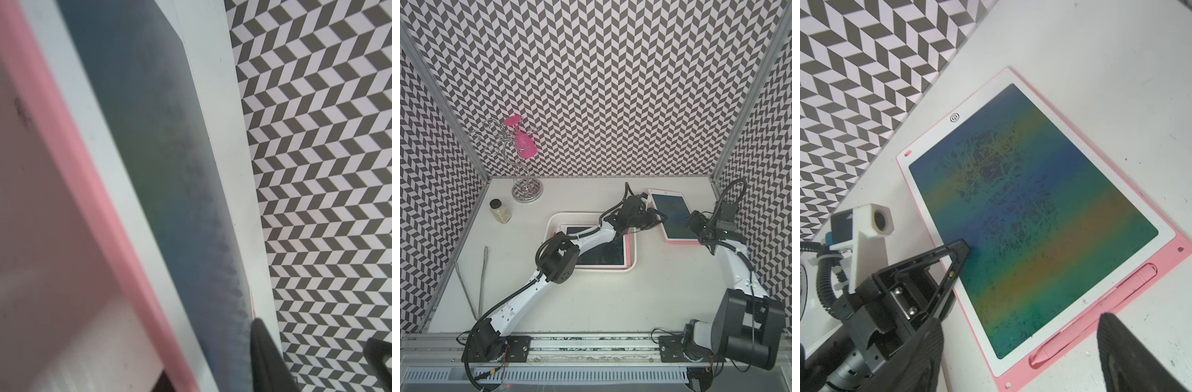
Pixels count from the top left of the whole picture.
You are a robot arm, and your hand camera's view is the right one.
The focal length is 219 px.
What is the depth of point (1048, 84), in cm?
25.8
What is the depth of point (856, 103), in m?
0.385
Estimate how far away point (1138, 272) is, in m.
0.187
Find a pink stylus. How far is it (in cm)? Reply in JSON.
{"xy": [1118, 296], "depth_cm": 19.1}
